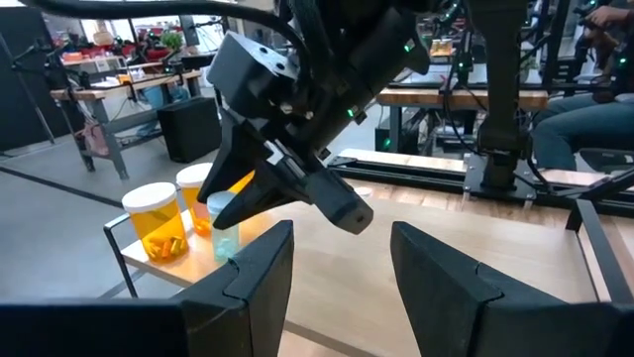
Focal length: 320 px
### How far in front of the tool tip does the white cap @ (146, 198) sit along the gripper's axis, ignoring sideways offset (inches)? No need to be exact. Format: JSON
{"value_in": 6}

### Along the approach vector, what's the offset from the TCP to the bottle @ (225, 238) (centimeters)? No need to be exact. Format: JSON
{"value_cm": 16}

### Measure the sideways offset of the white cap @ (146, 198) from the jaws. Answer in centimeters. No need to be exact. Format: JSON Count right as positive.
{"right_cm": -16}

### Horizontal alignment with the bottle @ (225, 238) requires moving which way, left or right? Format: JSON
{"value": "left"}

